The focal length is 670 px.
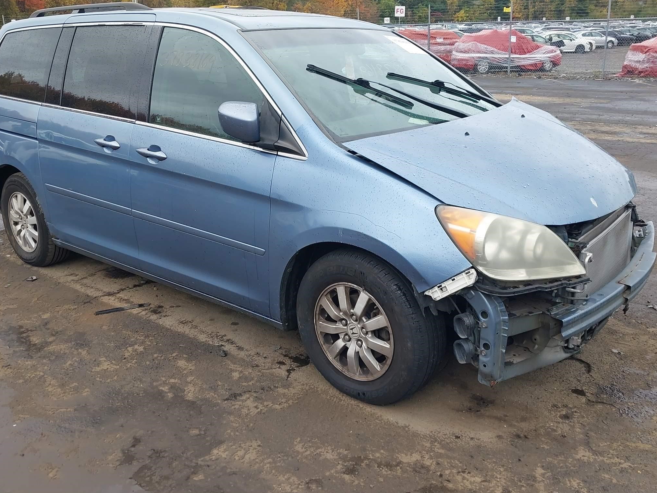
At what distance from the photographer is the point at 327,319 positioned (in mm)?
3539

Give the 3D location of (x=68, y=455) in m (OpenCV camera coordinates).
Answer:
(-1.21, 0.98, 3.15)

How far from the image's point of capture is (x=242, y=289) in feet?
12.7

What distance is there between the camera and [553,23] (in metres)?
43.5

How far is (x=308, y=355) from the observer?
3.77 m

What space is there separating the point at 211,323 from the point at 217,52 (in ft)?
5.82

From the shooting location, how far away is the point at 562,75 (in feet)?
76.1

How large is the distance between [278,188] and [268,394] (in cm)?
111

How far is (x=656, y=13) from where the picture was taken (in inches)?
1648

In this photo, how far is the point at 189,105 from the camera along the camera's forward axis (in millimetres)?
3938

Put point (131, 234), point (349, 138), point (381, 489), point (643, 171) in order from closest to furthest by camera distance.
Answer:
point (381, 489) < point (349, 138) < point (131, 234) < point (643, 171)

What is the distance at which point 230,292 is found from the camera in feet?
12.9

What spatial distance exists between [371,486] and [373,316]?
0.80 m

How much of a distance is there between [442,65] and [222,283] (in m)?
2.38

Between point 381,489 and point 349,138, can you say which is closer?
point 381,489

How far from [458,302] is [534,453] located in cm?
77

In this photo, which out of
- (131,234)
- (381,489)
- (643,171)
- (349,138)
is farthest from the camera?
(643,171)

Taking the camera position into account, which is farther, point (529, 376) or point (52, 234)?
point (52, 234)

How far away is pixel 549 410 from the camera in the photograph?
3463 mm

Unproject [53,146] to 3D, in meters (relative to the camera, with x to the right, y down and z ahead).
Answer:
(-1.97, -0.71, 4.80)

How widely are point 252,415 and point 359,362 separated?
61cm

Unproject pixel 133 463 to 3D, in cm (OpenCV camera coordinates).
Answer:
(-89, 99, 308)

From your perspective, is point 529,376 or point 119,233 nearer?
point 529,376
